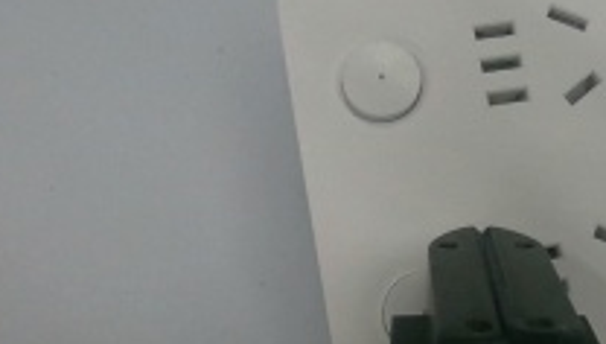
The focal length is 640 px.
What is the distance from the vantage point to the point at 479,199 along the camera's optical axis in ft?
0.35

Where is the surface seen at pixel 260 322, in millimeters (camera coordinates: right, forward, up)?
(-9, 140, -33)

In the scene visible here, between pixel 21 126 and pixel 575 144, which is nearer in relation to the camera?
pixel 575 144

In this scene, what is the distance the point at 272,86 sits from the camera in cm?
15.0

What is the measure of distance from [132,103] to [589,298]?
0.11 m

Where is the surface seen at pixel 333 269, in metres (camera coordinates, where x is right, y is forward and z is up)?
(0.005, 0.108, -0.017)

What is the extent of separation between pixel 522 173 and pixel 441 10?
1.30 inches

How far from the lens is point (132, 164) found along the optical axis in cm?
14.9

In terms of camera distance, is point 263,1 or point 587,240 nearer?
point 587,240

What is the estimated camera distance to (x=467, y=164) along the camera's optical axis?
0.358 ft

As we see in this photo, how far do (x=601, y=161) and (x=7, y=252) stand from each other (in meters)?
0.12

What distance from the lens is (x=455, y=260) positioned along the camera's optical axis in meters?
0.08

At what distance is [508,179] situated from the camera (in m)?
0.11

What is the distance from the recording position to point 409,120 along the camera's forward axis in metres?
0.11

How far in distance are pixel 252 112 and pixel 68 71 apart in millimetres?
42

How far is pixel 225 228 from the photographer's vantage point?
14.5 centimetres
